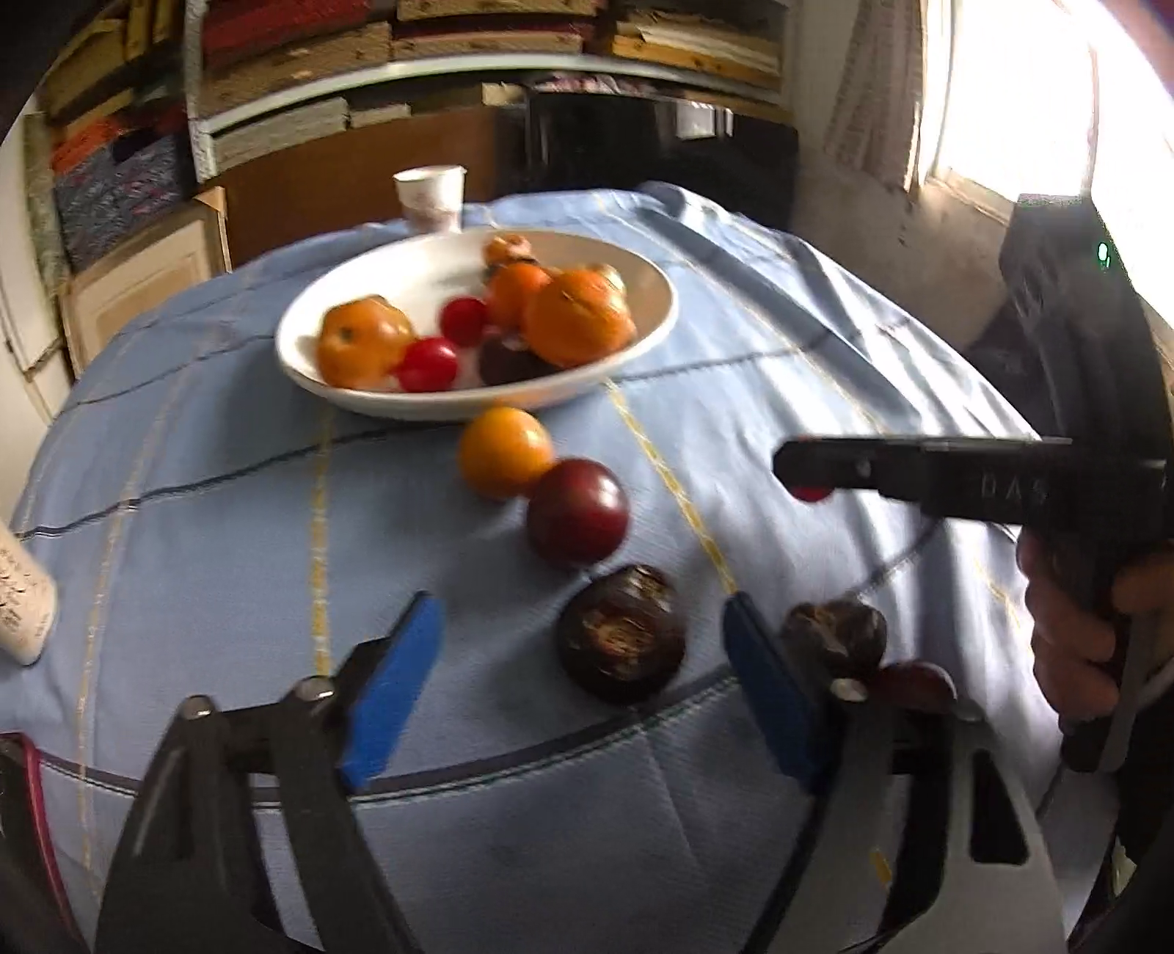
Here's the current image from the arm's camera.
Q: Does the dark brown fruit stretch wider than 30 millimetres?
A: Yes.
Q: Give the depth of the dark brown fruit relative to the camera. In mm, please. No need to be exact. Tell me briefly.
A: 133 millimetres, roughly.
